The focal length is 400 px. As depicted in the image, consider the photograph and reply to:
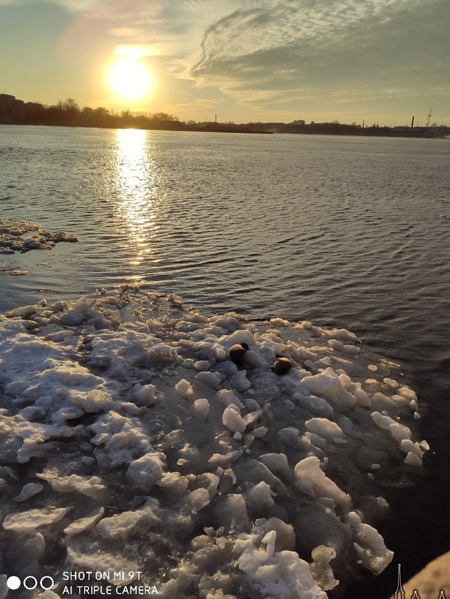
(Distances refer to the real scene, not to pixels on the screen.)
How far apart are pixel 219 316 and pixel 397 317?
15.1 ft

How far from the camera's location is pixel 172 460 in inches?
218

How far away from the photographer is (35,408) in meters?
6.28

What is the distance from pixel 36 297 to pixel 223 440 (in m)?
7.15

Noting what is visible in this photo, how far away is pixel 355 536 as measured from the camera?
457cm

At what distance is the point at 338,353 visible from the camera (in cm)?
858

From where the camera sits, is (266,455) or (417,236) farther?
(417,236)

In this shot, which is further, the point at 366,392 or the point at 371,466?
the point at 366,392

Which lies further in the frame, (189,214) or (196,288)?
(189,214)

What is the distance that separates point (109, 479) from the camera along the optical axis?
203 inches

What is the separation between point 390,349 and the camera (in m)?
8.74

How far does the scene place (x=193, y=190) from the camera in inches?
1176

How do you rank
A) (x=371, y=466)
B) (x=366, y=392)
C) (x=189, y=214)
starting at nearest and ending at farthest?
(x=371, y=466), (x=366, y=392), (x=189, y=214)

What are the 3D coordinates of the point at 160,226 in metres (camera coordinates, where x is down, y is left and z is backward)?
(-3.57, 3.13, -19.39)

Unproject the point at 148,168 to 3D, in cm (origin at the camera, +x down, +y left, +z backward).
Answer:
(-1502, 875, -4569)

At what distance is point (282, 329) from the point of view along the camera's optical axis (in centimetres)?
966

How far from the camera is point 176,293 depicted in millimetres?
11473

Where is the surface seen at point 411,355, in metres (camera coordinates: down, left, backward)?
(1.19, -3.98, -8.49)

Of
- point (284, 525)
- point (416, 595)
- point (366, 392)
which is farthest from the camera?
point (366, 392)

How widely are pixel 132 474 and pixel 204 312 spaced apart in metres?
5.60

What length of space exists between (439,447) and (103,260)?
11.6 metres

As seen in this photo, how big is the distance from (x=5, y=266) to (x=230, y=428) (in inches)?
395

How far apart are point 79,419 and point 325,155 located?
78.4m
